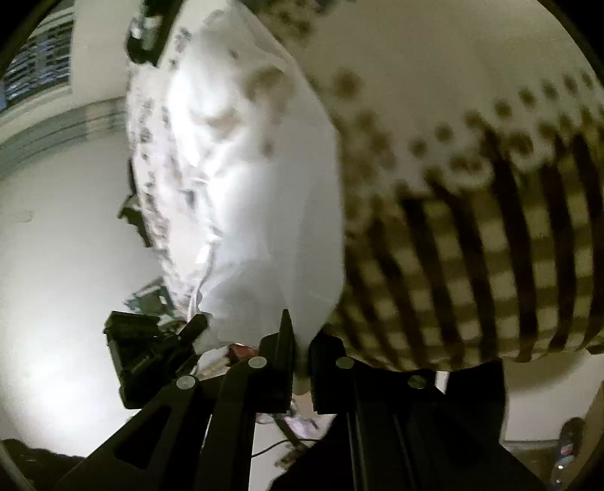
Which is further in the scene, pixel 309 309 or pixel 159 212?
pixel 159 212

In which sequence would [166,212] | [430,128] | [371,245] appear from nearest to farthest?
[430,128] → [371,245] → [166,212]

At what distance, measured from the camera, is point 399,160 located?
0.251 feet

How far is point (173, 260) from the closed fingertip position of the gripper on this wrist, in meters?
0.593

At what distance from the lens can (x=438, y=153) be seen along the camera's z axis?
0.065m

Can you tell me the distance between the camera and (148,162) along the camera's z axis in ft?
1.797

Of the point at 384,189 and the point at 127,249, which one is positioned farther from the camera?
the point at 127,249

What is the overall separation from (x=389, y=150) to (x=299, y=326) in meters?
0.081

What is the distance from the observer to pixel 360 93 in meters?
0.076

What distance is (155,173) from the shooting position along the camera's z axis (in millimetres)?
510

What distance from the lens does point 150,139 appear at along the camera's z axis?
0.488m

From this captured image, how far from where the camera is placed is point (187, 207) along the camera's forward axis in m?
0.387

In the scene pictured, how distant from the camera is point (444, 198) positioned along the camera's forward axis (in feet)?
0.228

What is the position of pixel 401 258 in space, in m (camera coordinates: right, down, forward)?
(0.042, 0.000, 0.089)

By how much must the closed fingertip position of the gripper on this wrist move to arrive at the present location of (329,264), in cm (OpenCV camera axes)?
(1.1, -3.4, -2.6)

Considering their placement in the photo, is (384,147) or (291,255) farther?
(291,255)

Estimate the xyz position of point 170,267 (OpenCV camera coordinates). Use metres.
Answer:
(-0.419, 0.026, 0.654)

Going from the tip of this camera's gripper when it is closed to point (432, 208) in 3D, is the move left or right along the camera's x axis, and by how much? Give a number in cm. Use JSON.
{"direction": "right", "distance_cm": 4.7}

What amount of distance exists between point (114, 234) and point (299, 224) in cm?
208.5

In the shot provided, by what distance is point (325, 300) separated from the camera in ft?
0.325

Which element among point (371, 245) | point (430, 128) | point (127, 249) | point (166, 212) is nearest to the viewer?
point (430, 128)

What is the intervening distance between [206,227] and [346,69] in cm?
29.8

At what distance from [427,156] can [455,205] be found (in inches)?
0.80

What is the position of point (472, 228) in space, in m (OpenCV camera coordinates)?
(0.060, -0.011, 0.064)

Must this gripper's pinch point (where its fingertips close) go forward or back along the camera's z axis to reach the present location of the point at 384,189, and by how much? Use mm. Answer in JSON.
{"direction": "back", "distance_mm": 44}

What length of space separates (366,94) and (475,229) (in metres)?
0.068

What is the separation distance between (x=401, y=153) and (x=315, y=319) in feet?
0.250
